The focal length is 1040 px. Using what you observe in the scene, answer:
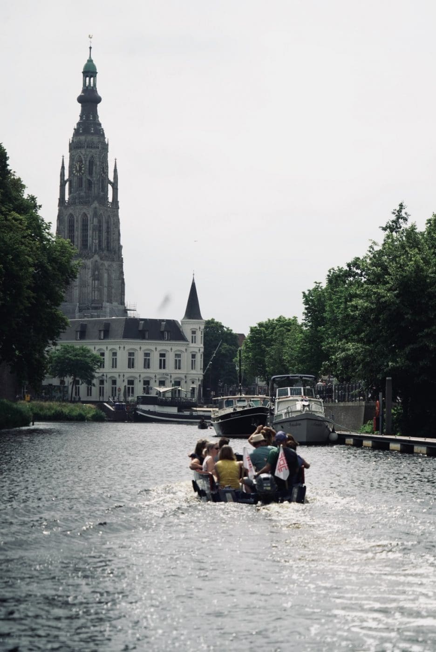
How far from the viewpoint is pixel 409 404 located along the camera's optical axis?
60.2 meters

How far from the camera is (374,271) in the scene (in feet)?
194

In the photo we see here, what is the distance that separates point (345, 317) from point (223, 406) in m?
19.3

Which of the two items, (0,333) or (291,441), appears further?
(0,333)

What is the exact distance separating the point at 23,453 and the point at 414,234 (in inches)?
1089

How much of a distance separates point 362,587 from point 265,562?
2611 mm

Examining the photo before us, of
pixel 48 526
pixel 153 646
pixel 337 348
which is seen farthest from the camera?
pixel 337 348

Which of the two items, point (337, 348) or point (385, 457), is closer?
point (385, 457)

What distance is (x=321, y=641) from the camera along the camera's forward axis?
13375 millimetres

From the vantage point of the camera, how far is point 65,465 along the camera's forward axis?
4056cm

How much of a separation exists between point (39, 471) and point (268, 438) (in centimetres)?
1009

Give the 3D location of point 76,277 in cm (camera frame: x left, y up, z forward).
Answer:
(953, 324, 6988)

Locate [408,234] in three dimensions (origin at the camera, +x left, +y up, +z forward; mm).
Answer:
(-11161, 5341, 60969)

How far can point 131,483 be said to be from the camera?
3409 cm

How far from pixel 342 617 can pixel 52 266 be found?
54.3m

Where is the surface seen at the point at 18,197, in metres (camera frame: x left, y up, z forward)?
(12.78, 8.22, 66.56)

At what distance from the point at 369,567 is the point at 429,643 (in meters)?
4.78

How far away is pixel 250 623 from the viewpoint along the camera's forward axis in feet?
46.8

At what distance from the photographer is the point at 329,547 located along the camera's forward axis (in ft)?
66.1

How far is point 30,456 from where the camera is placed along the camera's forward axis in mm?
43406

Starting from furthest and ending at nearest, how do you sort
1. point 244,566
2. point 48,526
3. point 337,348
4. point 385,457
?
point 337,348 → point 385,457 → point 48,526 → point 244,566

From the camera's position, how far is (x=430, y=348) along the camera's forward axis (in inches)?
2132

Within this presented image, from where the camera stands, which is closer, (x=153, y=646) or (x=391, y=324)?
(x=153, y=646)
